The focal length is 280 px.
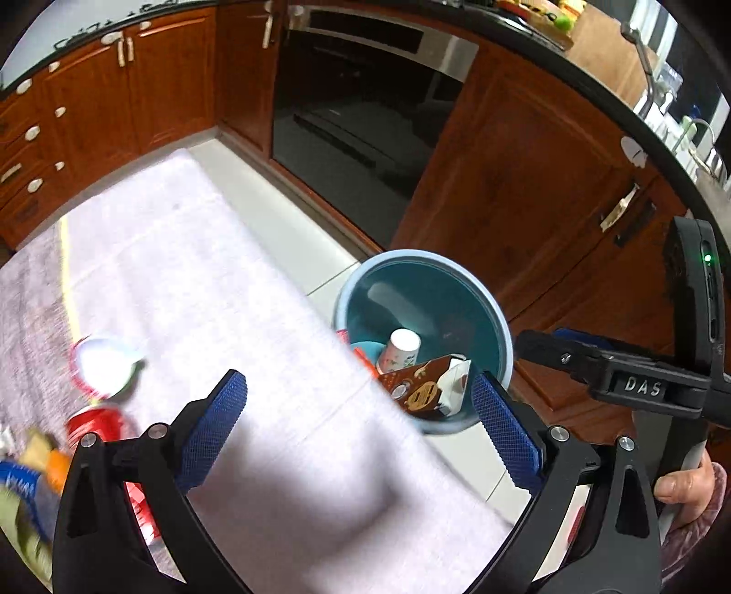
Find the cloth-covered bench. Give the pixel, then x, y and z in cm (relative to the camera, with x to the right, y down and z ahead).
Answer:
[205,292], at (-12.8, -0.4, 21.3)

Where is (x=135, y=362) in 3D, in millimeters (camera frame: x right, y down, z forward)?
(-171, 50, 162)

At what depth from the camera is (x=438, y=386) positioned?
36.0 centimetres

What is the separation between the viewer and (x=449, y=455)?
2.064 feet

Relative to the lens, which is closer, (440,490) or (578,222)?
(440,490)

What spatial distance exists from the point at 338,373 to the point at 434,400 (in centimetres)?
19.6

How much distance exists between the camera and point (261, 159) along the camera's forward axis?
970mm

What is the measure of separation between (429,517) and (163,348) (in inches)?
9.44

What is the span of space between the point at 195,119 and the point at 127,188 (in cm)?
108.8

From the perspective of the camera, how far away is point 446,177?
1.708 feet

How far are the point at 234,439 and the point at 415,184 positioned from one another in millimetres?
595

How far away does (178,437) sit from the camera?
2.43 inches

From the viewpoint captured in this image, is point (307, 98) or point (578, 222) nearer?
point (578, 222)

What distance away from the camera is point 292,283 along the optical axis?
0.240m

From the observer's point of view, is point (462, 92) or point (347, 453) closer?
point (347, 453)

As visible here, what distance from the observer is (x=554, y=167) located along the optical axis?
35.1cm

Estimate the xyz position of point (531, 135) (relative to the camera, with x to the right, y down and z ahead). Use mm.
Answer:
(294, -272, 348)

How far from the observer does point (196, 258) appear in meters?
0.228
